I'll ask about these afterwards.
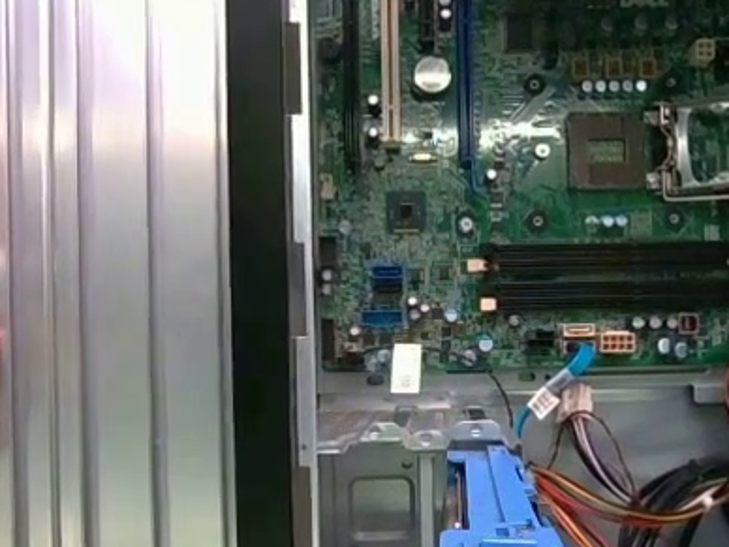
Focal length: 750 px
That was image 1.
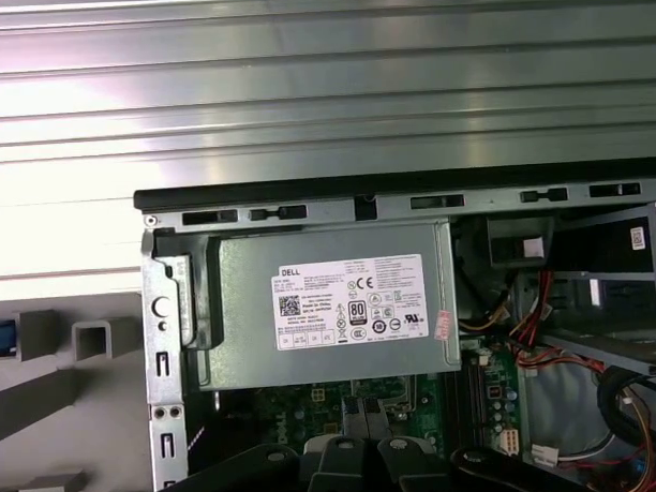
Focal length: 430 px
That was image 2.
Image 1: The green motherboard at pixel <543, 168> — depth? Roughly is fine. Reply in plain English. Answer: 16 inches or so.
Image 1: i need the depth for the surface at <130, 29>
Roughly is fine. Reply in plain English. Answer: 18 inches.
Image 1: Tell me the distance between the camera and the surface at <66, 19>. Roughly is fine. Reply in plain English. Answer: Looks like 18 inches.
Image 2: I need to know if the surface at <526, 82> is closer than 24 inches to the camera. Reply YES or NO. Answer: YES
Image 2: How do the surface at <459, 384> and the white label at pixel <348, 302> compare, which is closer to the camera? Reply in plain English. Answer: Going with the white label at pixel <348, 302>.
